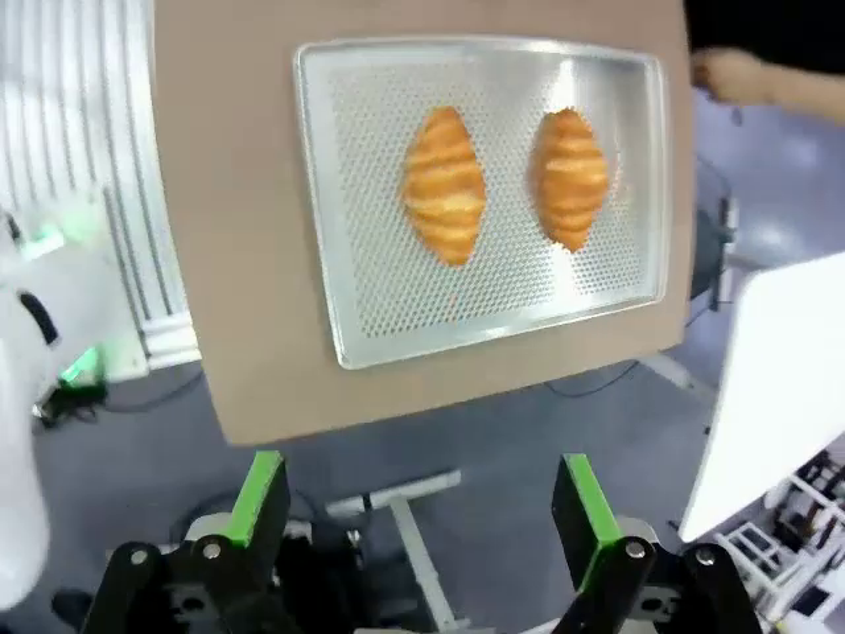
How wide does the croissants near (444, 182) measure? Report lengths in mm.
73
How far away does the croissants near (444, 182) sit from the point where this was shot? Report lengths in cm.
39.2
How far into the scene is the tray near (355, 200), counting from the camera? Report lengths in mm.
419
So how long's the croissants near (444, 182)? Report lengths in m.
0.145
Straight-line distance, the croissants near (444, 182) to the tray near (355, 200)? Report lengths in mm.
84
